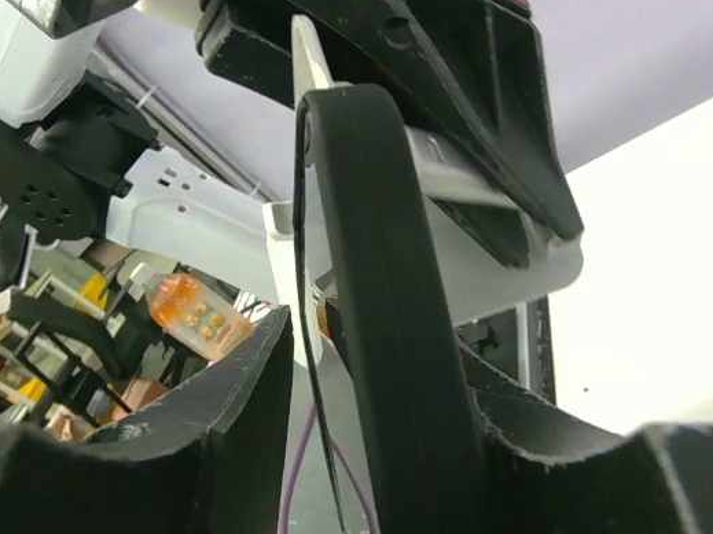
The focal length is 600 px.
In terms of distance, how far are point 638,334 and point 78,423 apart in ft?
9.51

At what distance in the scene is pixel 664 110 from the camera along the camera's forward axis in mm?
619

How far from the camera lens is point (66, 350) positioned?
265.5 centimetres

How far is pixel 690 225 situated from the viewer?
0.47m

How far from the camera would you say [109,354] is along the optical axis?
112.33 inches

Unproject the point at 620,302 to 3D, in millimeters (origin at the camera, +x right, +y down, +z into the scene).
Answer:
(210, 28, 472)

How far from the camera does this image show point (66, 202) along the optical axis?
37.1cm

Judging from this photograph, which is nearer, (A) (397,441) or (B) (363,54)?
(A) (397,441)

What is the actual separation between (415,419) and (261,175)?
0.74 m

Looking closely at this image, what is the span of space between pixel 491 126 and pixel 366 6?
0.05 metres

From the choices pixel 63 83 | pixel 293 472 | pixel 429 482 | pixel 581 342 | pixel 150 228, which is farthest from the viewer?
pixel 293 472

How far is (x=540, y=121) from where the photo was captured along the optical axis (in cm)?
19.3

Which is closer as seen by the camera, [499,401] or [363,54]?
[499,401]

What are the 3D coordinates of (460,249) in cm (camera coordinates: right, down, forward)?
(3.3, -0.6, 18.5)

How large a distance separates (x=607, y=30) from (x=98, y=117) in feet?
1.56

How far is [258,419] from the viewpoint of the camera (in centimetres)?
9.3

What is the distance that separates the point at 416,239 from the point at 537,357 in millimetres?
452

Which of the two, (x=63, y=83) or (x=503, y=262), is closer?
(x=503, y=262)

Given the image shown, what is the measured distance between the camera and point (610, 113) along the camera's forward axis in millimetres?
633

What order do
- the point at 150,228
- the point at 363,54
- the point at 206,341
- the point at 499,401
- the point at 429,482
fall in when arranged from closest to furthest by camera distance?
the point at 429,482 < the point at 499,401 < the point at 363,54 < the point at 150,228 < the point at 206,341

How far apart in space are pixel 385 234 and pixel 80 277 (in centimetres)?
491.0

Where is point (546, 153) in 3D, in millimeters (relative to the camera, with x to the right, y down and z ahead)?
(61, -37, 190)

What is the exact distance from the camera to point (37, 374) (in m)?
2.63
